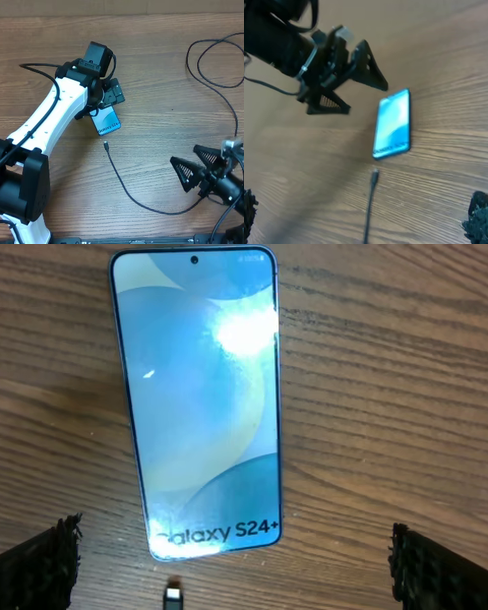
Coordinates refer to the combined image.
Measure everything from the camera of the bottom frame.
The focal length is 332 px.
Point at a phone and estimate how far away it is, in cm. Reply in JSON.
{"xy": [202, 396], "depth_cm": 16.3}
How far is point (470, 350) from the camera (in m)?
0.19
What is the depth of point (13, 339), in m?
0.15
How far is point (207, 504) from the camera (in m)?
0.18
